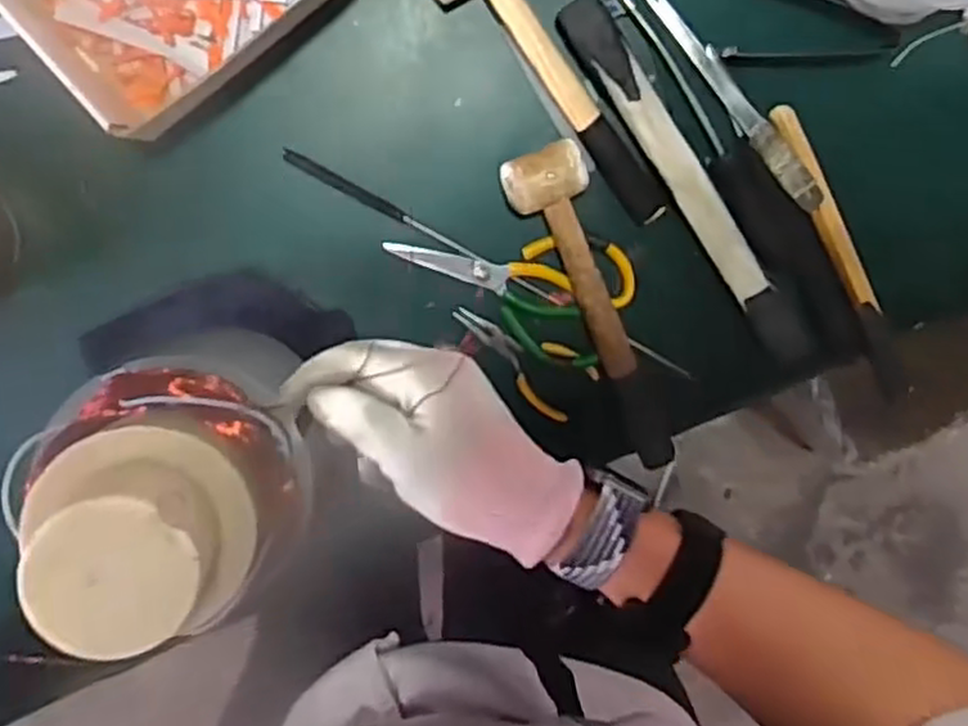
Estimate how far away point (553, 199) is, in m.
0.63
